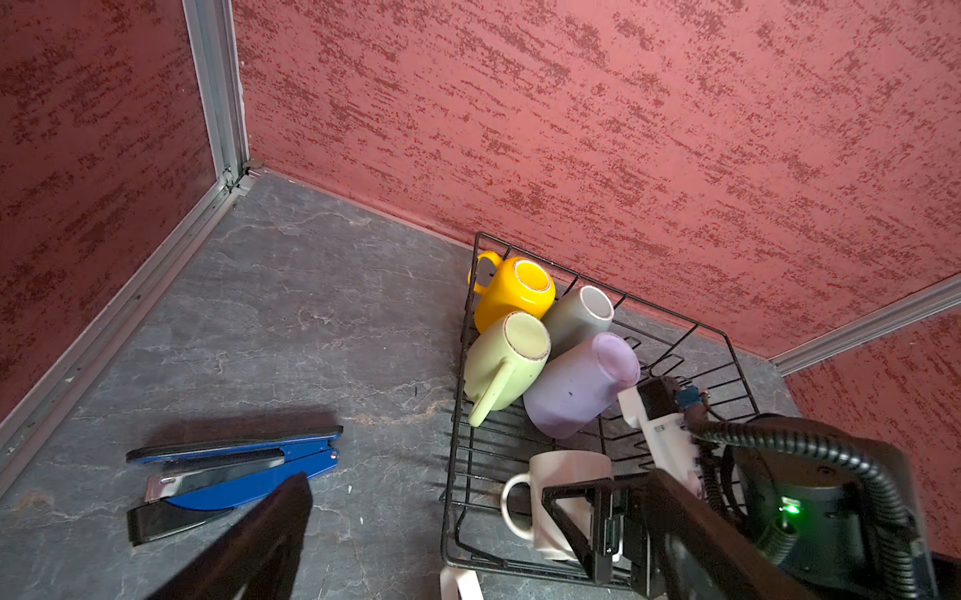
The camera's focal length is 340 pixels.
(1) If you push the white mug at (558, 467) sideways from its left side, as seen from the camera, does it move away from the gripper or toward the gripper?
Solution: away from the gripper
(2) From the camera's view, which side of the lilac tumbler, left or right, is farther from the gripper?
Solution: right
